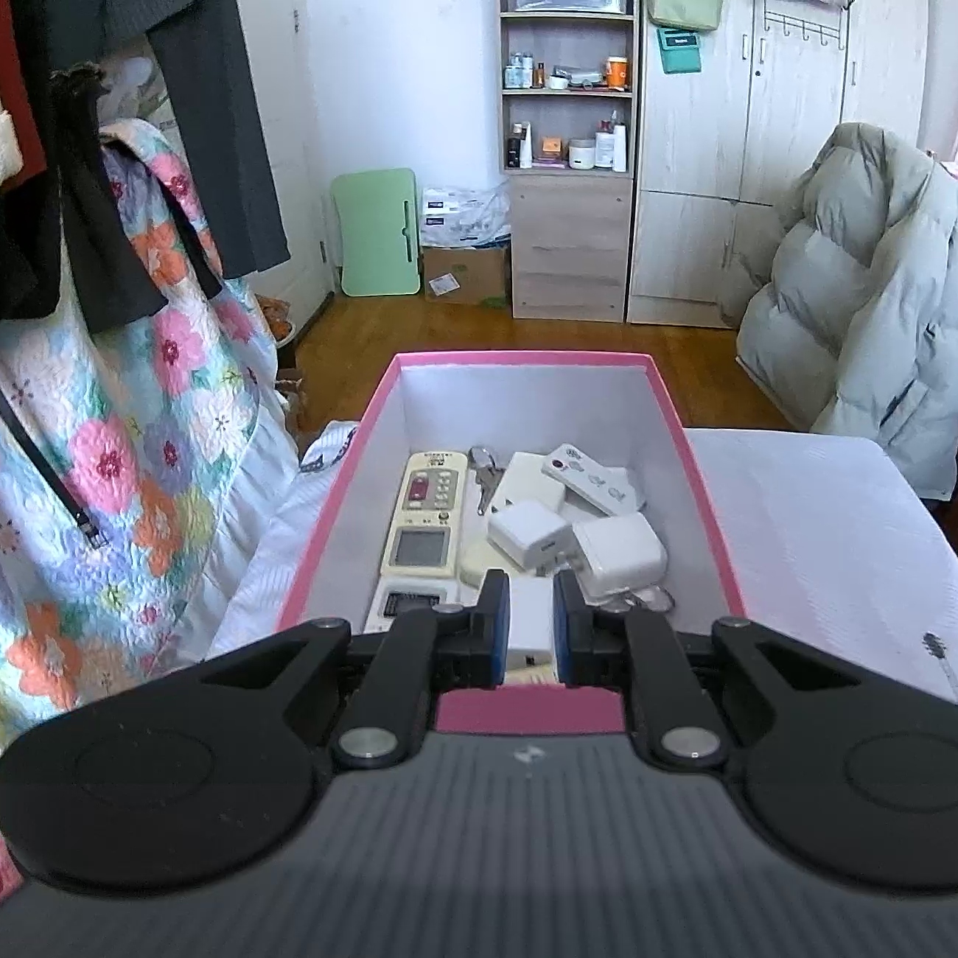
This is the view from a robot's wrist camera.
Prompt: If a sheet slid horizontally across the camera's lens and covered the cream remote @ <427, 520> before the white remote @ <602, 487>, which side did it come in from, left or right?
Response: left

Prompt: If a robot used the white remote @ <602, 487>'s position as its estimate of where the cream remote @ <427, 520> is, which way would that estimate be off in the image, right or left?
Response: right

